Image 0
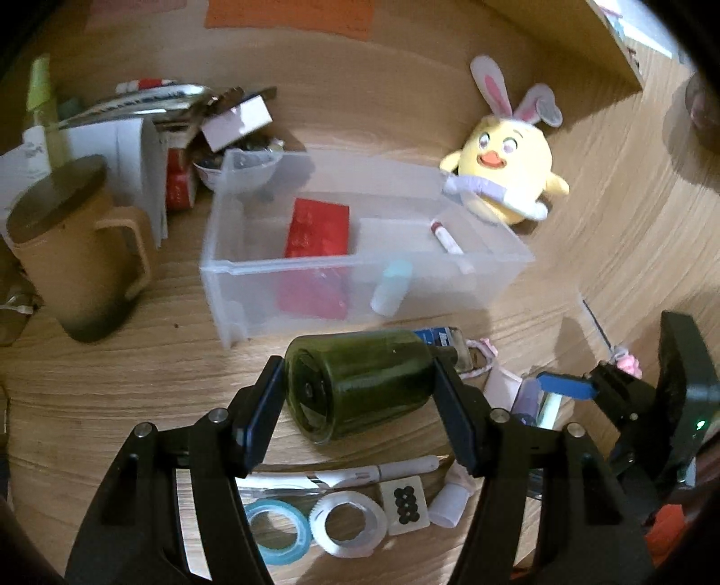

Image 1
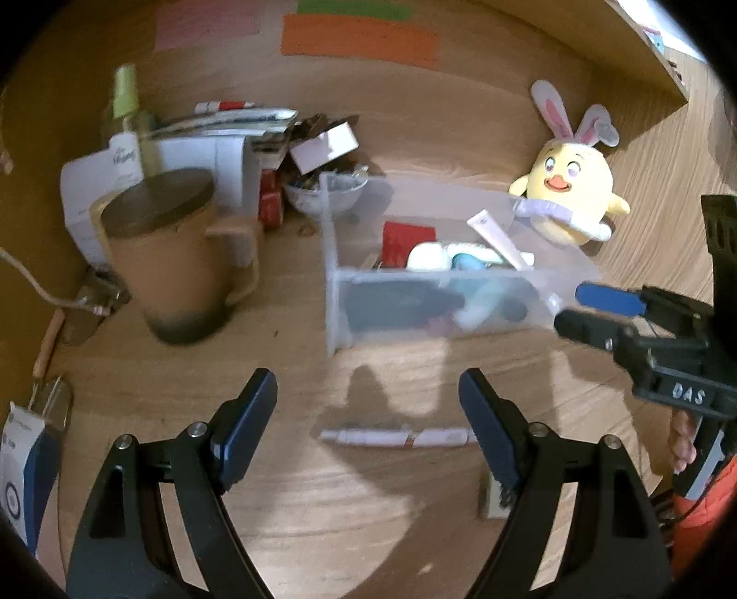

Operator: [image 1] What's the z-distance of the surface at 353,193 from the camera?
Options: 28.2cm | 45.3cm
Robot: 28.2cm
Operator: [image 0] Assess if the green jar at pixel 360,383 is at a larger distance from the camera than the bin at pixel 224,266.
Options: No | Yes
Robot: No
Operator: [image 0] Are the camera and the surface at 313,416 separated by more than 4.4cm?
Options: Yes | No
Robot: Yes
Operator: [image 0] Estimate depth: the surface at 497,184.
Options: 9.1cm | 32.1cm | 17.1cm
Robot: 32.1cm
